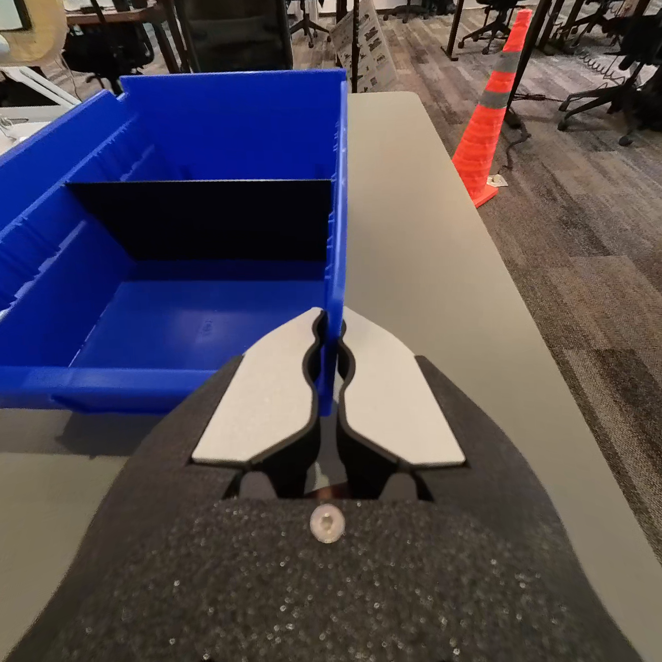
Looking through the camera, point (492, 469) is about 6.2 cm away.
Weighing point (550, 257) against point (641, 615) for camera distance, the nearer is point (641, 615).
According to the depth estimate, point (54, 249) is 19.3 cm from the camera.
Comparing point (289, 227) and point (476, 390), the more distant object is point (289, 227).
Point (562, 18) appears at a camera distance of 343.0 cm.
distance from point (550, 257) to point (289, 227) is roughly 152.4 cm
